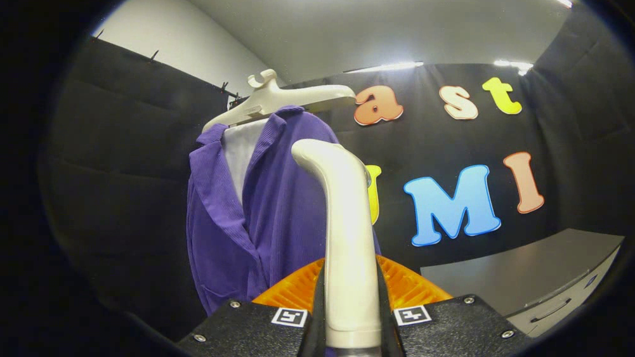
| 3D dist the spot at (264, 47) to the spot at (387, 186) | 101.3 inches |
| the spot at (264, 47) z distance from camera | 83.2 inches |
| camera-to-spot at (387, 186) distance | 30.5 inches |
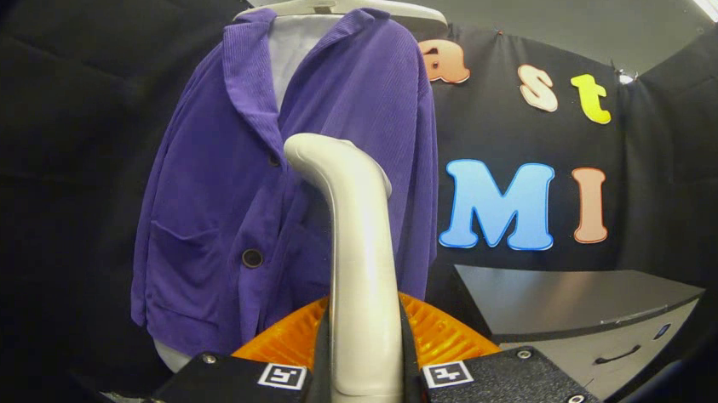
| 3D dist the spot at (462, 349) to the spot at (520, 76) | 43.6 inches |
| the spot at (520, 76) z distance from camera | 32.4 inches |
| camera-to-spot at (462, 349) distance | 3.4 inches |
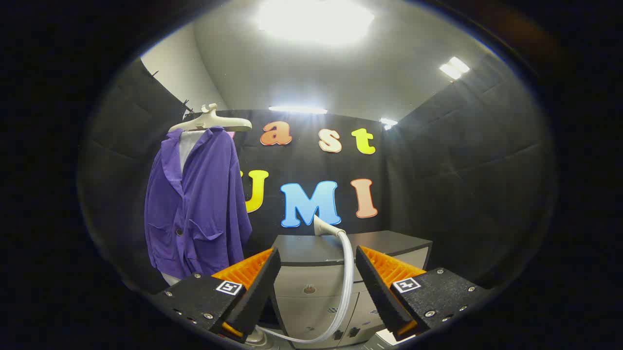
| 3D dist the spot at (270, 154) to the spot at (437, 236) | 46.7 inches |
| the spot at (269, 202) z distance from camera | 35.4 inches |
| camera-to-spot at (270, 154) distance | 40.2 inches |
